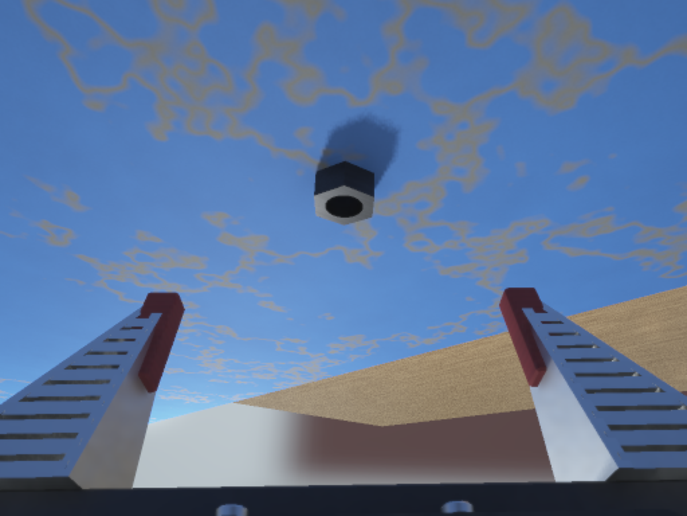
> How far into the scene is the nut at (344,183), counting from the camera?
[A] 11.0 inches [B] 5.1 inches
B
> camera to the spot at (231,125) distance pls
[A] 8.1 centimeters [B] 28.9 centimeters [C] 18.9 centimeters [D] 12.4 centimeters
D
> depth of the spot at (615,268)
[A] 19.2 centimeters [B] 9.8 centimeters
A
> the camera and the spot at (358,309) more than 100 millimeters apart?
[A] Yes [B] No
A
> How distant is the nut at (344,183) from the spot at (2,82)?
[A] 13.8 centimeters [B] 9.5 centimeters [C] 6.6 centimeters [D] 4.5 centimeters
B
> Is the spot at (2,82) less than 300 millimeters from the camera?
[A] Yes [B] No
A
